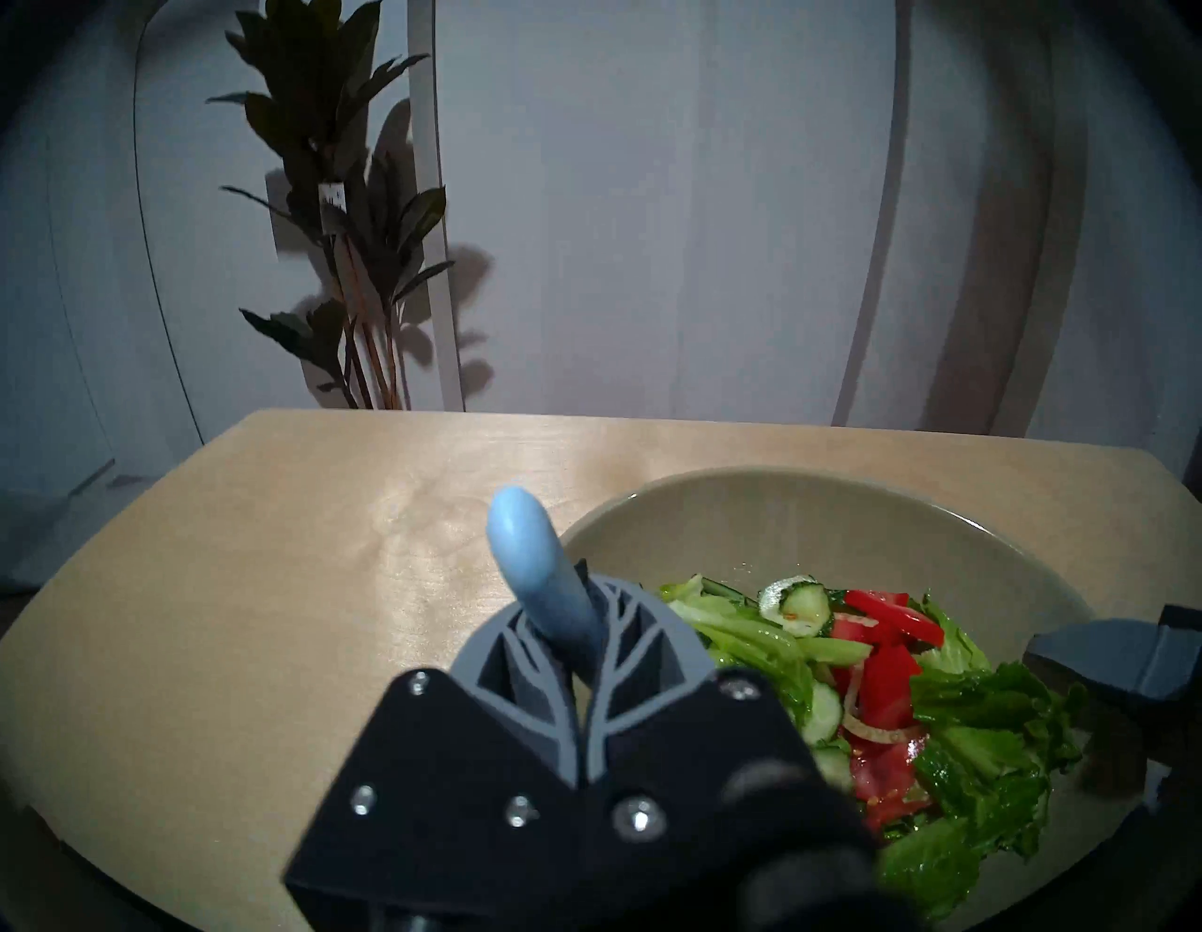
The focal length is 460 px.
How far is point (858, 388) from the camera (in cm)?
158.5
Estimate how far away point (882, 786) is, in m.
0.115
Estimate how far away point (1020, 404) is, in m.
1.431
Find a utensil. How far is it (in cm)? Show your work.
Pixel: (545, 584)
Endpoints: (520, 603), (574, 567)
Size in the image = √((574 - 520)² + (603 - 567)²) = 65 px
Real size ≈ 1.3 cm
Depth = focal length · real size / size in the image = 460 · 1.3 / 65 = 9.2 cm
